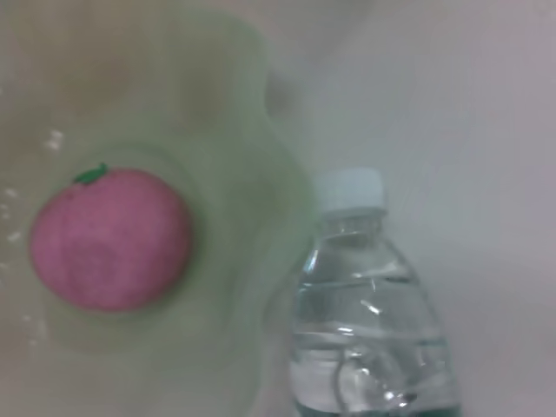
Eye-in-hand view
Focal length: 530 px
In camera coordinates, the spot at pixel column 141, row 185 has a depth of 221 millimeters.
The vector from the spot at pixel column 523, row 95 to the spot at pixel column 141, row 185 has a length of 167 millimeters.
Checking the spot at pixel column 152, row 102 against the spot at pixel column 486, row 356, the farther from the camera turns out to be the spot at pixel column 152, row 102.
